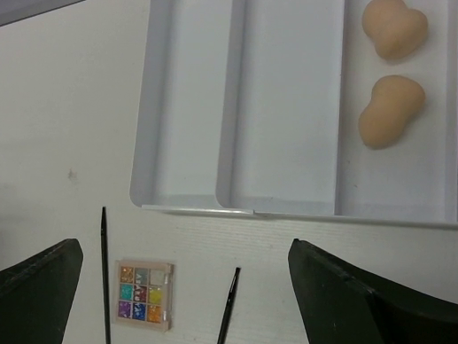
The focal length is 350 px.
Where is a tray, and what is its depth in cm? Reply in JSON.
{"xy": [283, 102], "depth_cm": 33.9}
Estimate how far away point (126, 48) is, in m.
0.45
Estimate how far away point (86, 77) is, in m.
0.47
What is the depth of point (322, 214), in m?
0.31
